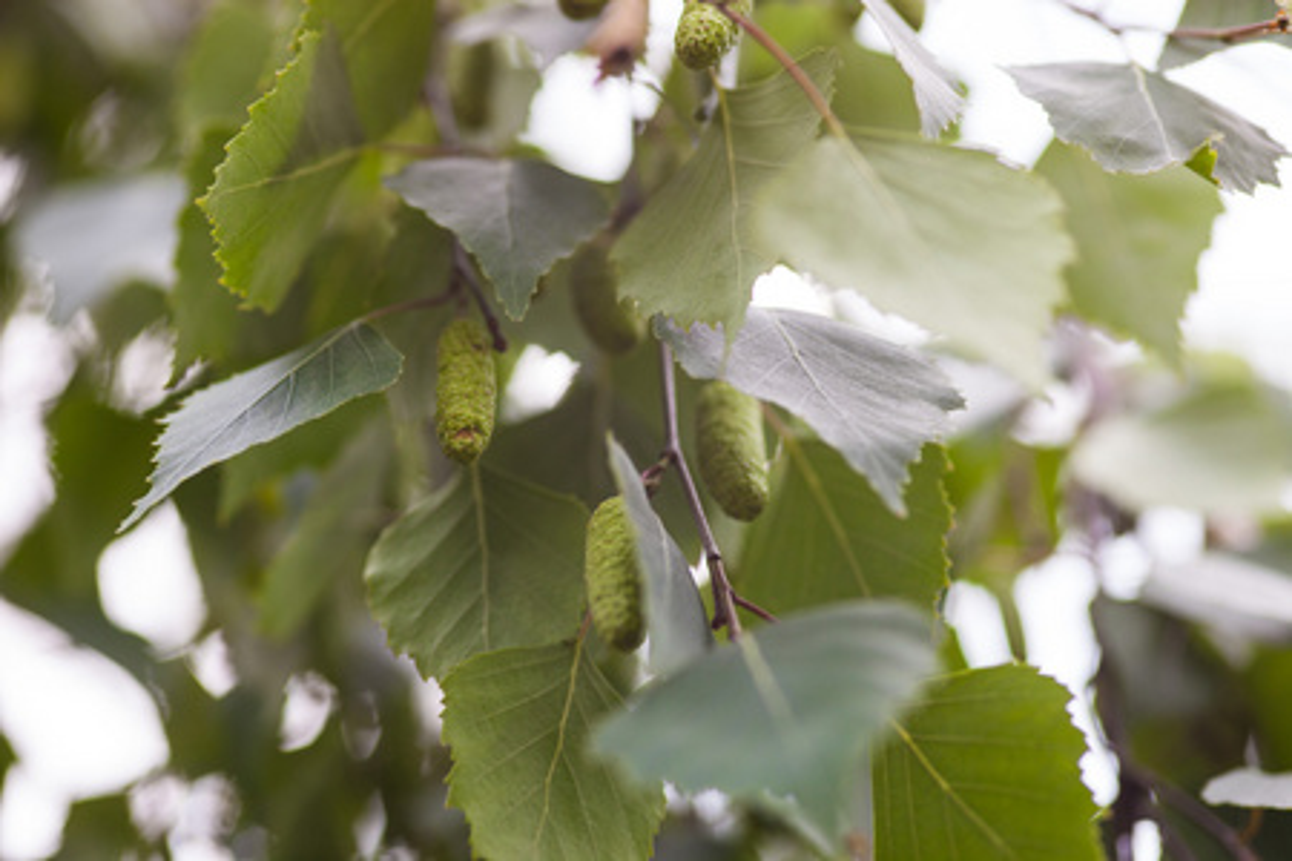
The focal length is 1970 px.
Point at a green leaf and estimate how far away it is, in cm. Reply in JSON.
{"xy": [779, 707], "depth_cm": 26.7}
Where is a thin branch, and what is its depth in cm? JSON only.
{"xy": [696, 506], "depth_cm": 34.1}
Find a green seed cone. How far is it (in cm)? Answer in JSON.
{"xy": [612, 575], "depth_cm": 31.0}
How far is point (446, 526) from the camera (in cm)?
38.0
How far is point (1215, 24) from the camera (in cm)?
39.3
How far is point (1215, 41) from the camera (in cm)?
39.1
